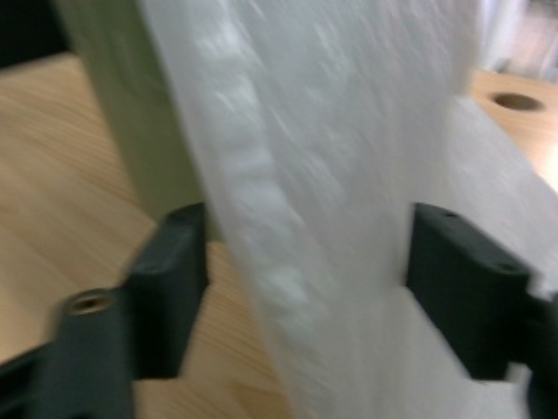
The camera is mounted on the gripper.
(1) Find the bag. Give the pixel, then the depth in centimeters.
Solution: [316, 175], 12.1 cm
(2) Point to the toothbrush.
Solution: Not in view
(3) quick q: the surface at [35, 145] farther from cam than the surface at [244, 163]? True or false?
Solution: True
